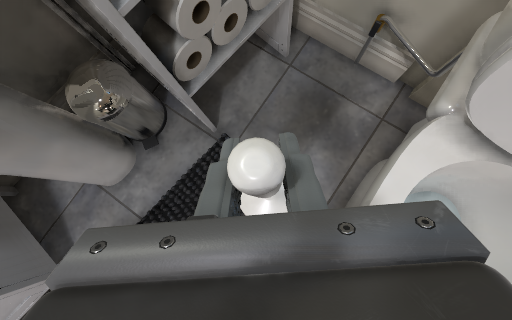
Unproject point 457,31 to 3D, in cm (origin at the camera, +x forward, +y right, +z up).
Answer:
(57.5, 45.9, 29.2)

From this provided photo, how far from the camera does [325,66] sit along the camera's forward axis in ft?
2.79

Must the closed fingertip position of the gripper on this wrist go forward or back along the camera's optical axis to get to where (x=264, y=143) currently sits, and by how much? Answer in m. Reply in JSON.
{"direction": "back", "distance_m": 0.063}

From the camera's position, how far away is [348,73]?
841 millimetres

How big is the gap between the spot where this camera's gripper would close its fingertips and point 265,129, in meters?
0.68

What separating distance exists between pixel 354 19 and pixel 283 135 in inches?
28.87

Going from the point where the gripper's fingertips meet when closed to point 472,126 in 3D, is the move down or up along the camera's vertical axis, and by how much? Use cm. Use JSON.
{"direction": "up", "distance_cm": 4.6}

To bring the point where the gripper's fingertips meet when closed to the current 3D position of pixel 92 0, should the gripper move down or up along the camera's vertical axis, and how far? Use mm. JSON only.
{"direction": "up", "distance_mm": 172}

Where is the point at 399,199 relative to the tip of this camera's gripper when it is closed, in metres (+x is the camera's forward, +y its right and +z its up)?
(0.225, 0.218, -0.068)

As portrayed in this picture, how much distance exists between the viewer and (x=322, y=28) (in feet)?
2.63

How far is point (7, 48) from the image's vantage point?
0.61 meters

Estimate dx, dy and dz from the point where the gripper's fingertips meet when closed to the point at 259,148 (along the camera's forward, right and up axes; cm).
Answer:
(-6.6, -0.2, -0.3)

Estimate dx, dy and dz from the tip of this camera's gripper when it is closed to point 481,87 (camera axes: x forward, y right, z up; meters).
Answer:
(0.140, 0.268, 0.080)

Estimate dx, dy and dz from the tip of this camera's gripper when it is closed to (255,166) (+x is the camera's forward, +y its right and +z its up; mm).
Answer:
(-67, -3, -10)

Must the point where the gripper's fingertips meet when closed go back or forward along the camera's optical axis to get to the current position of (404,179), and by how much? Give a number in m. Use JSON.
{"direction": "forward", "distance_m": 0.229}

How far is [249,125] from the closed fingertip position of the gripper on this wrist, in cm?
68.5

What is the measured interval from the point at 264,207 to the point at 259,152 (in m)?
0.25

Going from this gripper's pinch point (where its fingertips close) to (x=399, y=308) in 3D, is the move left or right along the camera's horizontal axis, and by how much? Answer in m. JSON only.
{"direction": "right", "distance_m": 0.025}

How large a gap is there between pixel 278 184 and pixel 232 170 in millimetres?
19

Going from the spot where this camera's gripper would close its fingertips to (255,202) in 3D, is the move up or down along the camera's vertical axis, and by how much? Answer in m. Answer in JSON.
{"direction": "down", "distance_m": 0.064}
